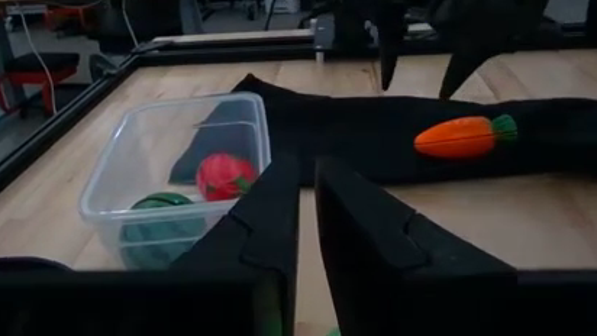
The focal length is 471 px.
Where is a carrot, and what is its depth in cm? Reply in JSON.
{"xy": [464, 136], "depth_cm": 44.1}
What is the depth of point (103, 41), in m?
2.840
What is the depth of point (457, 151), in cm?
44.0
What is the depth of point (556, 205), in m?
0.382
